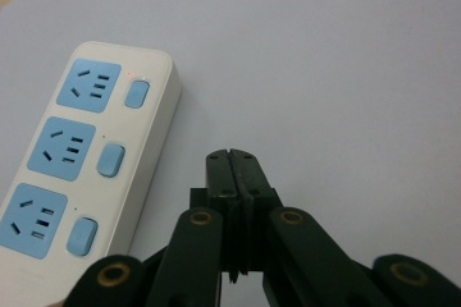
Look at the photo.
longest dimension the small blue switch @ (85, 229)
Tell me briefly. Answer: The estimated length of the small blue switch @ (85, 229) is 1.8 centimetres.
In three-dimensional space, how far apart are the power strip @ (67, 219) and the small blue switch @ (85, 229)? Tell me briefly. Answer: The straight-line distance between the power strip @ (67, 219) and the small blue switch @ (85, 229) is 1.3 centimetres.
